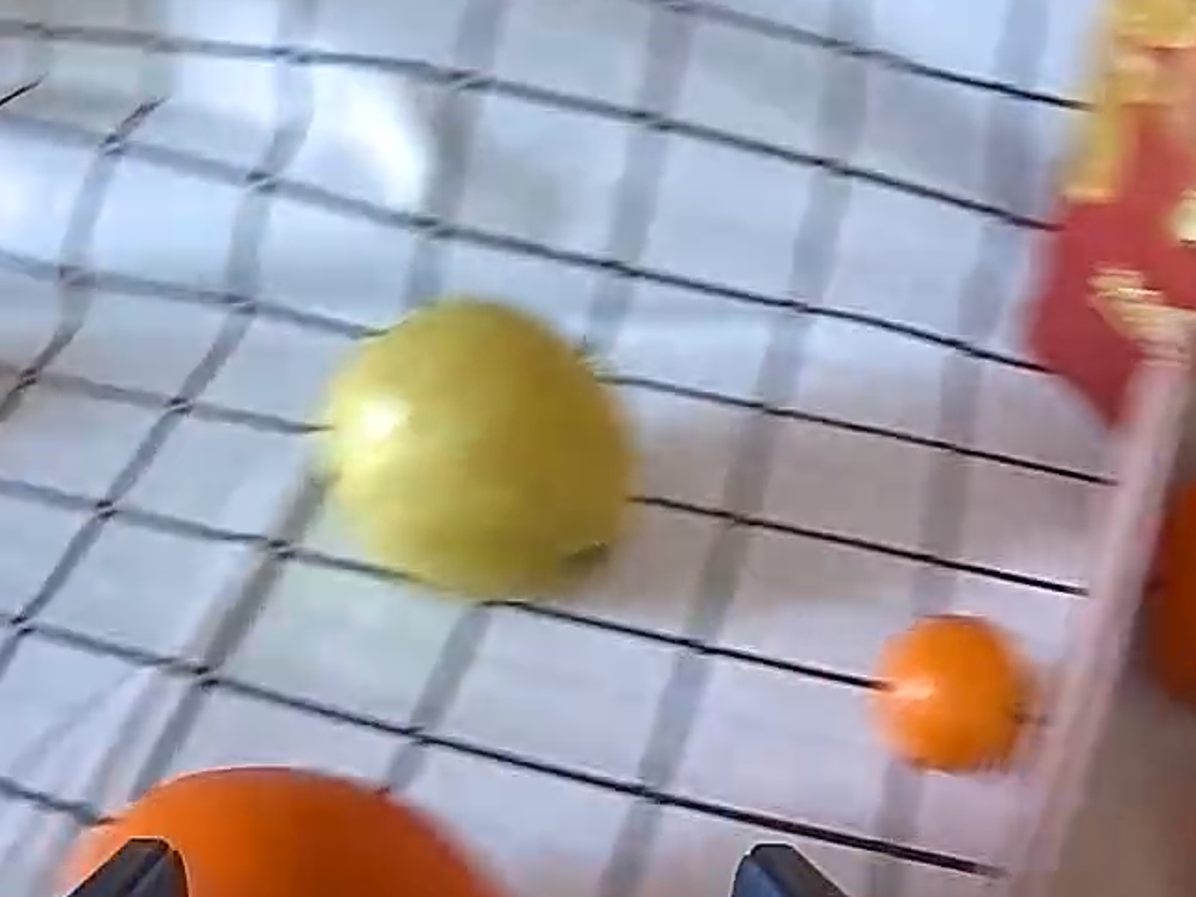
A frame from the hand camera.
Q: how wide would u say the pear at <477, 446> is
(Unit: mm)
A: 63 mm, roughly.
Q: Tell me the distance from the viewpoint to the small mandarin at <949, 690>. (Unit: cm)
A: That's 24.5 cm.
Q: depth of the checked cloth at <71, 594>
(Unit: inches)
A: Close to 11.9 in.
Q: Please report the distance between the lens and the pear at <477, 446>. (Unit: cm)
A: Close to 25.4 cm.
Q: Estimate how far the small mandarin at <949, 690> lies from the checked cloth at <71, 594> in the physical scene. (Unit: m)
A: It's about 0.188 m.
